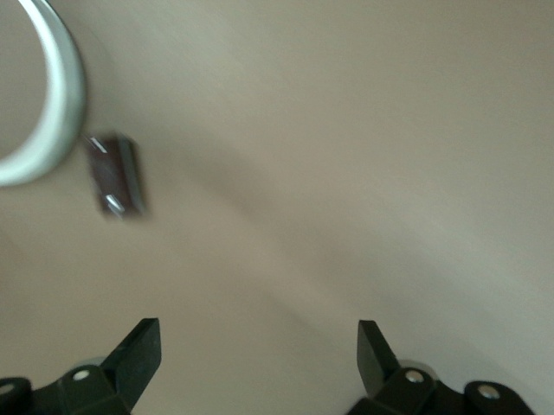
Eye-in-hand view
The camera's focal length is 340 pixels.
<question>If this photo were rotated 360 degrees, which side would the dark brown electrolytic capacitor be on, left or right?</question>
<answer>left</answer>
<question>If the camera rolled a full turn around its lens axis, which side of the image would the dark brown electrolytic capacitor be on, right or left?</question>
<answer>left</answer>
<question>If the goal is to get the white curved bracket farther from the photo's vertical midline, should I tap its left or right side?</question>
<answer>right</answer>
